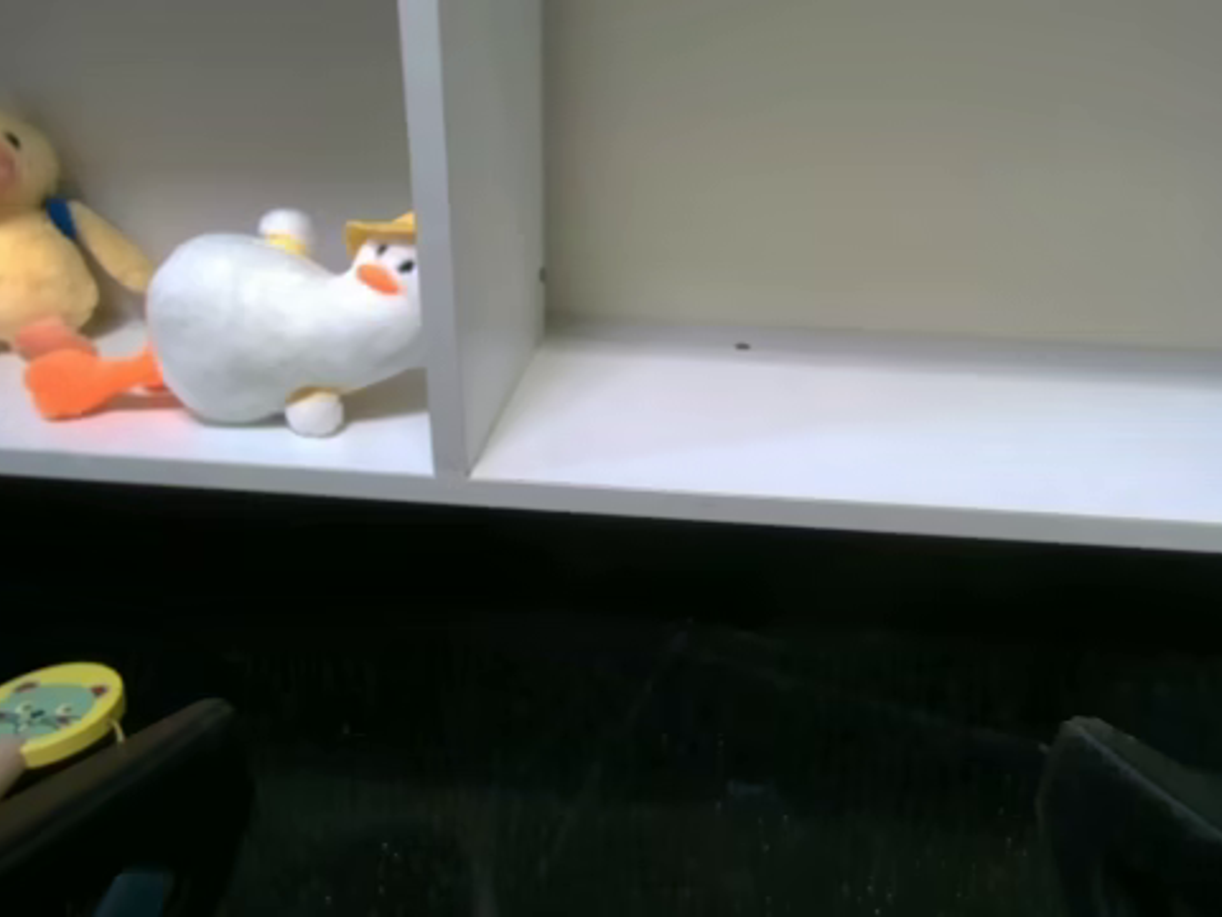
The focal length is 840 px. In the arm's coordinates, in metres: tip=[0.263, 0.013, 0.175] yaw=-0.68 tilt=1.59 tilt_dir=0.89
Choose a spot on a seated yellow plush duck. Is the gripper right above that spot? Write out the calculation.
Seated yellow plush duck: pixel (3, 240)
Spot straight below the gripper: below the image
Offset right in the image ≈ -0.302 m
Offset up in the image ≈ 0.305 m
Image right, in the arm's axes = (cos(yaw), sin(yaw)) = (cos(-0.68), sin(-0.68)) = (0.778, -0.629)
Image up, in the arm's axes = (-sin(yaw), cos(yaw)) = (0.629, 0.778)
Move = offset right × image right + offset up × image up = -0.302 × (0.778, -0.629) + 0.305 × (0.629, 0.778) = (-0.043, 0.427) m
Goal = tip + move = (0.263, 0.013) + (-0.043, 0.427) = (0.220, 0.440) m
Distance to move = √((-0.043)² + 0.427²) = 0.429 m
Lined up (within 0.02 m)? 0.429 ≥ 0.02, so no
